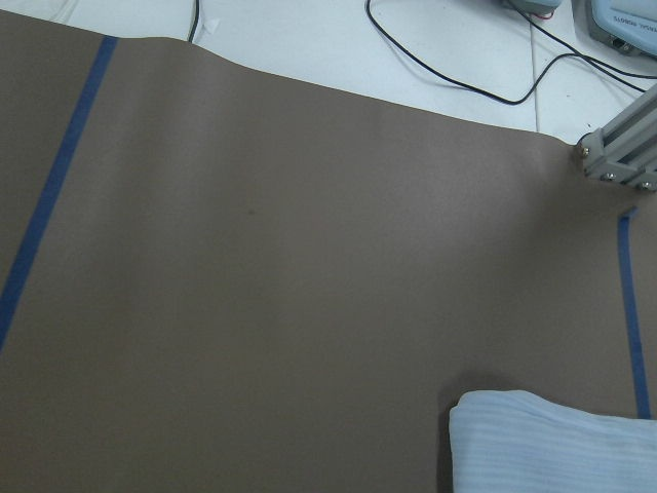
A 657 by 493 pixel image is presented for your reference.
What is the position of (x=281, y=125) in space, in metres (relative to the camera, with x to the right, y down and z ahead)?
(-0.034, -0.088, 0.341)

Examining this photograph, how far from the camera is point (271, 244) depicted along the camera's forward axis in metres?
0.305

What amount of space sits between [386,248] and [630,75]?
19.17 inches

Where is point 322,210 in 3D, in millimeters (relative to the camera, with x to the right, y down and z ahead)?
(-4, -27, 322)

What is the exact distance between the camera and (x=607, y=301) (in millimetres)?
339

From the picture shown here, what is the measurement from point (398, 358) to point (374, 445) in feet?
0.170

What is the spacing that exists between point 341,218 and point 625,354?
0.216 meters

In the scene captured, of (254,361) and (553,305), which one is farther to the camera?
(553,305)

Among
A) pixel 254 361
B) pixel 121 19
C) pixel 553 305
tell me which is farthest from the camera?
pixel 121 19

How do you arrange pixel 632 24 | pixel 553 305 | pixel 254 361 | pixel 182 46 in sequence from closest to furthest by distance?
pixel 254 361, pixel 553 305, pixel 182 46, pixel 632 24

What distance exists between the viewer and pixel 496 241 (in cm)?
34.0

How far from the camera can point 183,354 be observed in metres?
0.269

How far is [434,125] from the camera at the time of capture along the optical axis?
370mm

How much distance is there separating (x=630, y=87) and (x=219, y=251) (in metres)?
0.564

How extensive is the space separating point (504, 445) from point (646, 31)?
0.570 metres

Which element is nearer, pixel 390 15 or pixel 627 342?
pixel 627 342

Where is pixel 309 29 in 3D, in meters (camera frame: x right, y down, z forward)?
(-0.021, -0.239, 0.519)

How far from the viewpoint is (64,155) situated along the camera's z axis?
0.299 meters

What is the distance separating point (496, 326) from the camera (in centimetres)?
31.4

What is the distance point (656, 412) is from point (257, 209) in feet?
0.973

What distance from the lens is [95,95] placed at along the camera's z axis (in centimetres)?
32.0

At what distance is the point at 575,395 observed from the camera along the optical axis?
1.012 feet

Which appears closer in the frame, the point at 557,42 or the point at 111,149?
the point at 111,149
